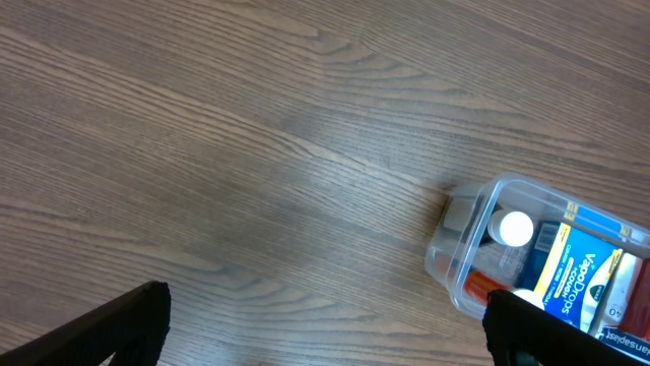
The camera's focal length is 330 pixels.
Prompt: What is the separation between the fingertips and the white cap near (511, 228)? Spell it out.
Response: Twenty-three centimetres

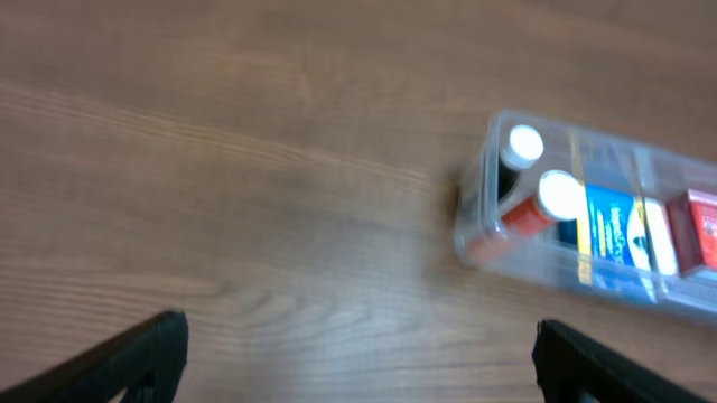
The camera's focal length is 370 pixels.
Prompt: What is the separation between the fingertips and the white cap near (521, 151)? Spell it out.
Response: Twenty-five centimetres

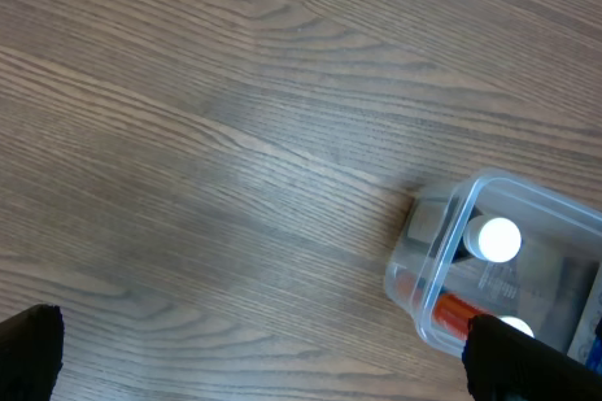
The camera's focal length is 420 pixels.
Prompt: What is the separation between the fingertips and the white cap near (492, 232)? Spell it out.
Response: Twenty-three centimetres

